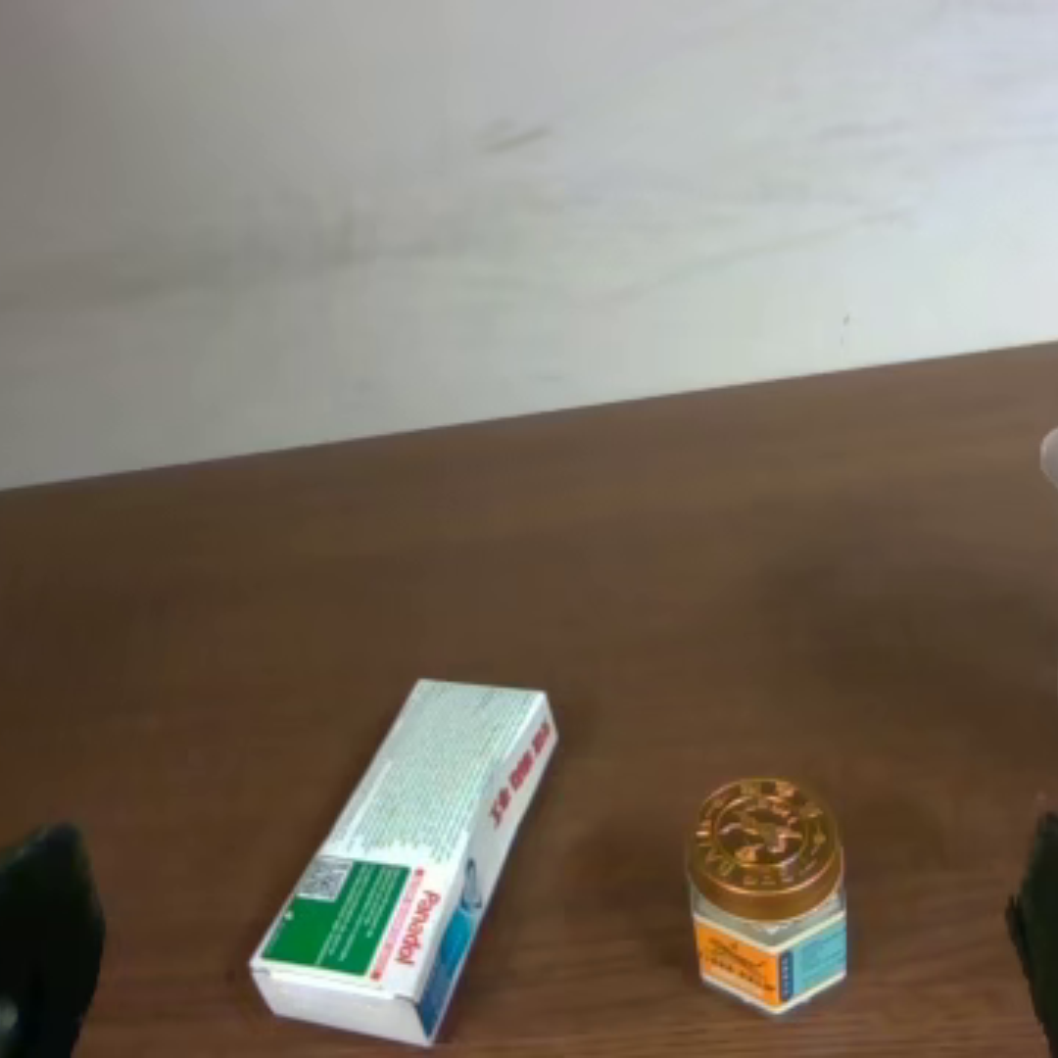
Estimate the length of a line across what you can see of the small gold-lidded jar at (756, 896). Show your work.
Physical size ~ 3.7 cm
Opposite edges: (693, 900), (842, 892)
Size in the image = sqrt((842 - 693)**2 + (900 - 892)**2) = 149 px
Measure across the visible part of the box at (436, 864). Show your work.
Physical size ~ 5.2 cm
Opposite edges: (338, 823), (495, 889)
Size in the image = sqrt((495 - 338)**2 + (889 - 823)**2) = 170 px
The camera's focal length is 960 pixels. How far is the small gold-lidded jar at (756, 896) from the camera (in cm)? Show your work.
Depth = focal length * physical size / size in the image = 960 * 3.7 / 149 = 23.8 cm
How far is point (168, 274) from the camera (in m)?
0.591
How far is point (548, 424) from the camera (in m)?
0.611
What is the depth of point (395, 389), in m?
0.625
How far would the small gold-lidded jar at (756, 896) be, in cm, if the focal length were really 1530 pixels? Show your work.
Depth = focal length * physical size / size in the image = 1530 * 3.7 / 149 = 38.0 cm
